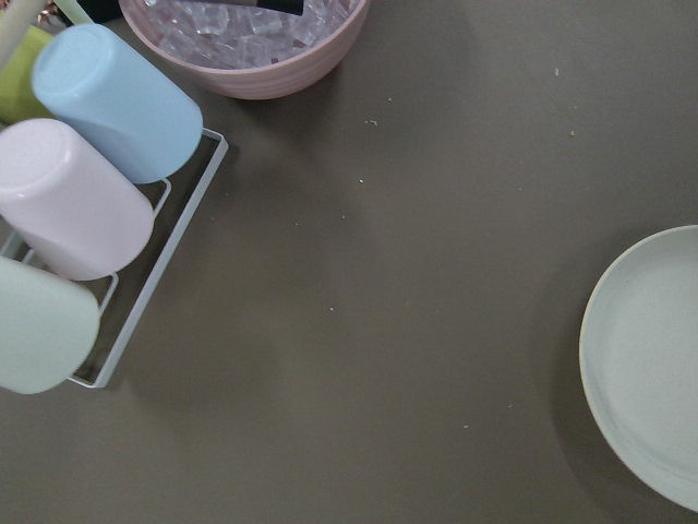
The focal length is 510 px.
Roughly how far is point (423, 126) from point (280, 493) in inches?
12.39

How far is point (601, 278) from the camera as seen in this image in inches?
14.58

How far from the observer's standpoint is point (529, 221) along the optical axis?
0.409 meters

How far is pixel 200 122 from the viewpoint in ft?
1.149

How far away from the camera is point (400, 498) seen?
36.6cm

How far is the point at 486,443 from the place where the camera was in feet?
1.219

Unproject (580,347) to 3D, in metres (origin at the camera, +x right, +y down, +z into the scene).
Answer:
(0.164, 0.059, 0.360)

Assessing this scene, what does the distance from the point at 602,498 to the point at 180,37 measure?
46.7 cm

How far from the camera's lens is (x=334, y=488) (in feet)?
1.214

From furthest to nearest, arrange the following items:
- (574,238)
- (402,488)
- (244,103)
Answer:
(244,103) > (574,238) > (402,488)

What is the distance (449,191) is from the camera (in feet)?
1.375

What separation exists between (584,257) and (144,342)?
35.5cm

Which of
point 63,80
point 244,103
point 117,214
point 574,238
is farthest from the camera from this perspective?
point 244,103

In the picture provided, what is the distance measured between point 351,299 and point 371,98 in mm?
179

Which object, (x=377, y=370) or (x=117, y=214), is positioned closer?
(x=117, y=214)

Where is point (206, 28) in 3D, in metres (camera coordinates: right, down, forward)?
(-0.114, -0.189, 0.405)

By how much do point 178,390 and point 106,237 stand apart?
0.472 ft

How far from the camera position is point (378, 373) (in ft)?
1.273

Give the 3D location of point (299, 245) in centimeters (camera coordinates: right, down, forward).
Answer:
(-4.1, -1.6, 41.6)

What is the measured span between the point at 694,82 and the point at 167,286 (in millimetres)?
475

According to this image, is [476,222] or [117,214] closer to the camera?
[117,214]

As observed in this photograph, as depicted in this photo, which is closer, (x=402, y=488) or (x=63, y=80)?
(x=63, y=80)

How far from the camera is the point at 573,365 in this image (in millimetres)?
382
